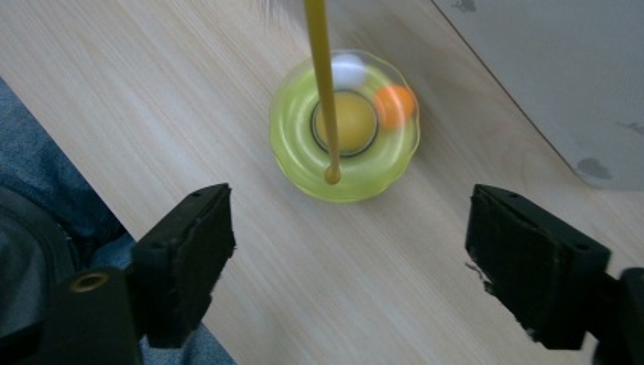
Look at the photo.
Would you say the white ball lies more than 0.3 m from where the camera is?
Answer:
No
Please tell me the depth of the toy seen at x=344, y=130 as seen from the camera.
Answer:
Depth: 0.175 m.
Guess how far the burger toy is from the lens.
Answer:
I don't see a burger toy.
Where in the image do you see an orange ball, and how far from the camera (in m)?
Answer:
x=395, y=105, 0.175 m
